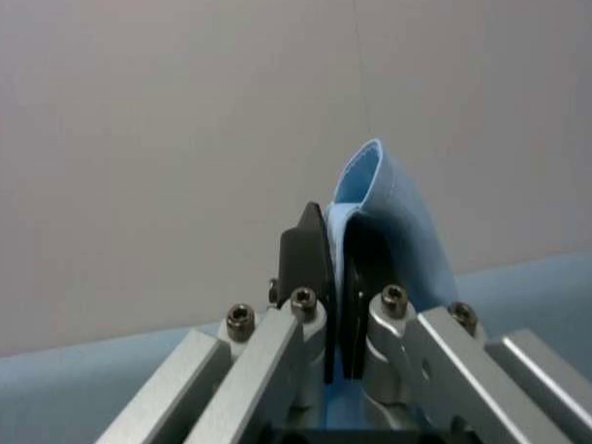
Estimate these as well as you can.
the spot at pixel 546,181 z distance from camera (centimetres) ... 65.7
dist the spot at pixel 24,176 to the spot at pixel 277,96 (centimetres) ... 59.8
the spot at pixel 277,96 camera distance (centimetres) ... 67.6
